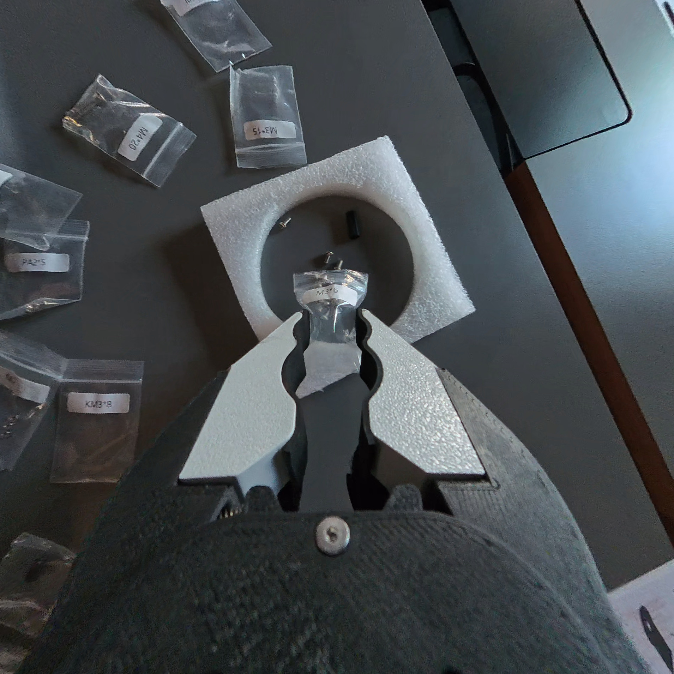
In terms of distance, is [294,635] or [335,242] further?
[335,242]

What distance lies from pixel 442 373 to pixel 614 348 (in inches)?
6.87

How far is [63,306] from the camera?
0.15m

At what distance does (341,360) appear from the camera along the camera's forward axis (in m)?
0.15

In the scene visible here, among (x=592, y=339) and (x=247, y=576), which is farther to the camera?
(x=592, y=339)

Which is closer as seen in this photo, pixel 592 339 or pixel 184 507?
pixel 184 507

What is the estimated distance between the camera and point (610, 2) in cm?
21.0

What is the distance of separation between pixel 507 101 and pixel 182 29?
212mm

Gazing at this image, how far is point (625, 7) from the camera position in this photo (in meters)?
0.21

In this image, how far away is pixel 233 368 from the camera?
9.5cm

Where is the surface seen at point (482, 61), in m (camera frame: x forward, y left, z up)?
(0.194, -0.100, 0.188)

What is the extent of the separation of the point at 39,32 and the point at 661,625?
0.51 metres

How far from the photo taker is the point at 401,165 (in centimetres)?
16.7

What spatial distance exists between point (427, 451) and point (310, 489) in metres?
0.11

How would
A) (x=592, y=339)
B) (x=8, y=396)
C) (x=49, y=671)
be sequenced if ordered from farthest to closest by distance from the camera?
(x=592, y=339), (x=8, y=396), (x=49, y=671)

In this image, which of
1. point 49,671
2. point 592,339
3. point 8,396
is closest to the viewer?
point 49,671

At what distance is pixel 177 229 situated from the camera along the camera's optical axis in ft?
0.54

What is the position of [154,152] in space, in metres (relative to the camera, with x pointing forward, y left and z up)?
(0.163, 0.105, 0.106)

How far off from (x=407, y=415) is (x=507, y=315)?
0.14 metres

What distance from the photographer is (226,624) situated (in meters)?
0.04

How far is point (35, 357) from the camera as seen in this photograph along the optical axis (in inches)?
5.77

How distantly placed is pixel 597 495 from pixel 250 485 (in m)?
0.22

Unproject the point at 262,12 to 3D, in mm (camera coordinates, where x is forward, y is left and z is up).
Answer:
(180, 47, 205)
